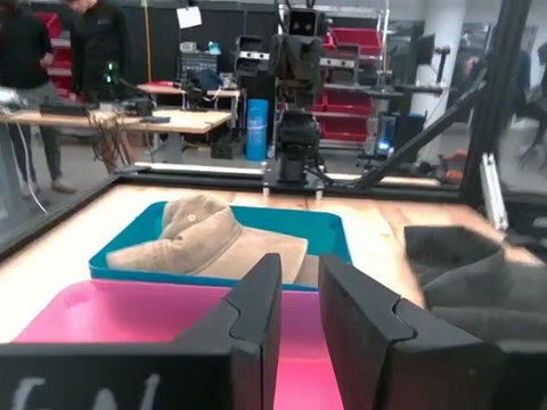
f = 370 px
**Which is farther out, the point at (x=140, y=109) or the point at (x=52, y=152)?**
The point at (x=52, y=152)

**I need to know: is the point at (x=431, y=248) over 0.9 m from the camera? True or false?**
False

**Tell me how far into the scene the point at (x=312, y=288) sits, measured from the camera.**
0.34 m

**So how far away from us is the point at (x=264, y=216) in this picture?**
0.51 m

**What's the distance to the point at (x=89, y=387) from the camera position?**
0.03 m

**Check whether the distance from the camera to the point at (x=188, y=125) exceeds 1 m. True or false?**
True

